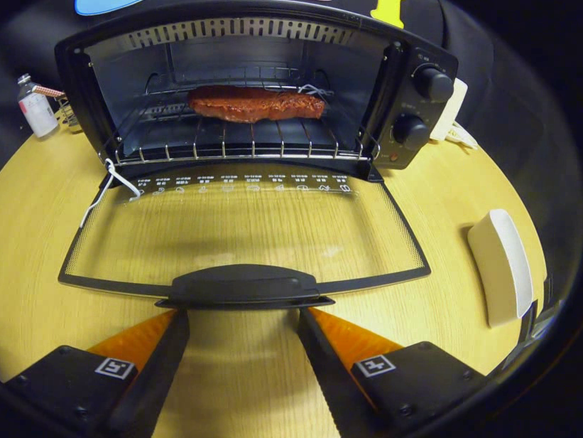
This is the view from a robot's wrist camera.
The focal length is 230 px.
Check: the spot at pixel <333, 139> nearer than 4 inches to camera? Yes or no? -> no
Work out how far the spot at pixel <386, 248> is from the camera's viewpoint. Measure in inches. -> 7.7
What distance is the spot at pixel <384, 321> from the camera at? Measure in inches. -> 6.2
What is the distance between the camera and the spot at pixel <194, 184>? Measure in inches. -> 7.8
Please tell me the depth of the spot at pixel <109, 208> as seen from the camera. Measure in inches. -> 6.7
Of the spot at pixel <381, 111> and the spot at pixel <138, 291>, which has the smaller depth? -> spot at pixel <138, 291>
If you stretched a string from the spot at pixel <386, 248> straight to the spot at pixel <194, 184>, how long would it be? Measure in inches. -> 7.4
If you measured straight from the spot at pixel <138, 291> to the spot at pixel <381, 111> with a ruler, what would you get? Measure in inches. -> 10.1
